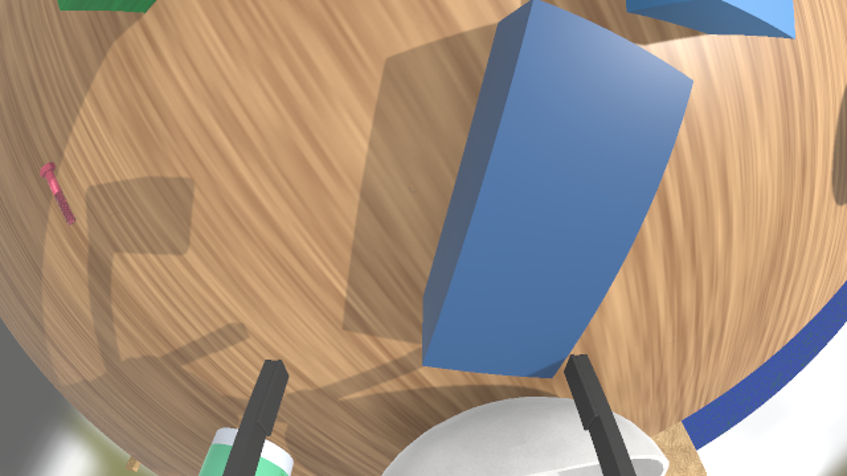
Should the TCP slide left or right to align with the bowl at (520, 443)? Reply in plain English.
Relative to the end effector, the bowl at (520, 443) falls on the right.
Should the TCP slide left or right to align with the block at (547, 192)? Reply in plain English.
Relative to the end effector, the block at (547, 192) falls on the right.
Should the TCP slide left or right to align with pixel (621, 27)? Reply in plain English.
Relative to the end effector, pixel (621, 27) falls on the right.
Should the TCP slide left or right to align with the bolt at (57, 191)? Reply in plain English.
Relative to the end effector, the bolt at (57, 191) falls on the left.
Looking at this frame, how far are the fingertips from pixel (469, 212)? Report lengths in centimetres. Reply in plain English.
From the fingertips, the distance to pixel (469, 212) comes to 5.4 centimeters.
Measure the gap from the fingertips to pixel (425, 127). Report lengths in centimetres. Reply in plain English.
Right now, pixel (425, 127) is 7.6 centimeters from the gripper tips.
How far must the jaws travel forward to reach the level of the bolt at (57, 191)? Report lengths in centimetres. Reply in plain English.
The forward offset of the bolt at (57, 191) from the gripper's fingertips along the approach axis is 3.3 centimeters.
